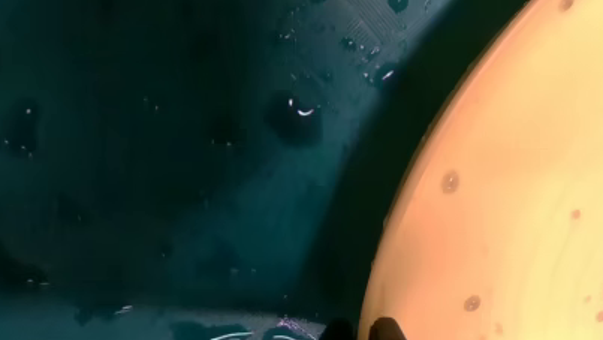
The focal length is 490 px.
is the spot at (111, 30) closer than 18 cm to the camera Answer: yep
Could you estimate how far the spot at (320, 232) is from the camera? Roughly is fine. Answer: Seen from the camera, the spot at (320, 232) lies at a depth of 10 cm.
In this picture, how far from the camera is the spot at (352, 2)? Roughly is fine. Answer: The distance from the camera to the spot at (352, 2) is 8 cm.
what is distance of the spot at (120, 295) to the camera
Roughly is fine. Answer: The spot at (120, 295) sits 10 cm from the camera.
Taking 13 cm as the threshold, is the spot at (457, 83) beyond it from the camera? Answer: nope
